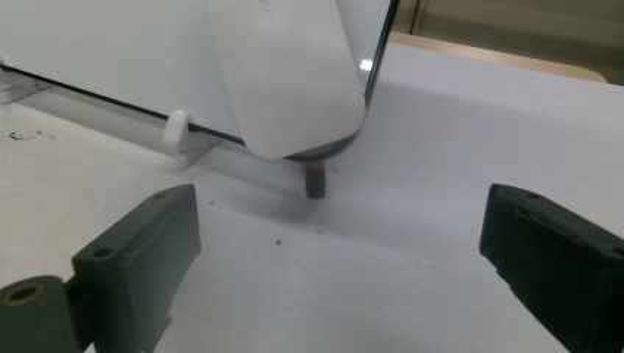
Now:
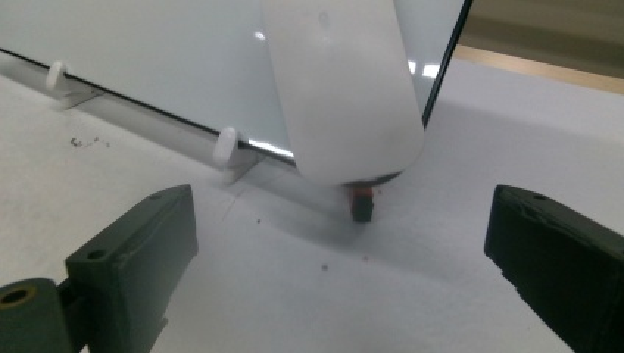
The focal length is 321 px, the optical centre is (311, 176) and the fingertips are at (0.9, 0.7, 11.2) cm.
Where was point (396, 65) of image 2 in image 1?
[337, 43]
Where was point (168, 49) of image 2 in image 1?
[111, 35]
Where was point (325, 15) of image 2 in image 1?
[268, 4]
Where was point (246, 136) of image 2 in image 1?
[196, 118]
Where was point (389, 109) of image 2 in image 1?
[329, 80]
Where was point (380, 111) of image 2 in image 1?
[321, 82]
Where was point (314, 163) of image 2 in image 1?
[260, 137]
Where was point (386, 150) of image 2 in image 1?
[329, 119]
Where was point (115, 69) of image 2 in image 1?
[57, 58]
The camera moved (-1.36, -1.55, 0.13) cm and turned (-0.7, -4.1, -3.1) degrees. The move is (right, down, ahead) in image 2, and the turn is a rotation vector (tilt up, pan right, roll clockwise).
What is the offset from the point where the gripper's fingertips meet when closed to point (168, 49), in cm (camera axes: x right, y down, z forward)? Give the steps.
Match in image 1: (111, 35)
Lens distortion: small
Without the rotation = (111, 35) rotated by (0.7, 4.1, 3.1) degrees = (148, 26)
Shift in y = 26 − 49 = -23 px
Pixels from centre = 26 − 176 = -150 px
Depth = (focal length × move down − pixels from centre × move ahead) ÷ shift = (321 × (-1.55) − (-150) × 0.13) ÷ (-23) = (-497.55 − (-19.5)) ÷ (-23) = -478.05 ÷ (-23) = 20.8 cm
Right of the camera = (x − centre x) × depth ÷ focal length = (168 − 311) × 20.8 ÷ 321 = -9.3 cm
Down from the camera = (y − centre y) × depth ÷ focal length = (49 − 176) × 20.8 ÷ 321 = -8.2 cm
Offset = (right, down, depth) − fingertips = (-9.3, -8.2, 20.8) − (0.9, 0.7, 11.2) = (-10.2, -8.9, 9.6) cm
Between the fingers? no
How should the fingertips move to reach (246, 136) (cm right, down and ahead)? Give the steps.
Match in image 1: (196, 118)
Lens distortion: small
Without the rotation = (196, 118) rotated by (0.7, 4.1, 3.1) degrees = (224, 110)
Shift in y = 110 − 136 = -26 px
Pixels from centre = 110 − 176 = -66 px
Depth = (focal length × move down − pixels from centre × move ahead) ÷ shift = (321 × (-1.55) − (-66) × 0.13) ÷ (-26) = (-497.55 − (-8.58)) ÷ (-26) = -488.97 ÷ (-26) = 18.8 cm
Right of the camera = (x − centre x) × depth ÷ focal length = (246 − 311) × 18.8 ÷ 321 = -3.8 cm
Down from the camera = (y − centre y) × depth ÷ focal length = (136 − 176) × 18.8 ÷ 321 = -2.3 cm
Offset = (right, down, depth) − fingertips = (-3.8, -2.3, 18.8) − (0.9, 0.7, 11.2) = (-4.7, -3.0, 7.6) cm
Between the fingers? no
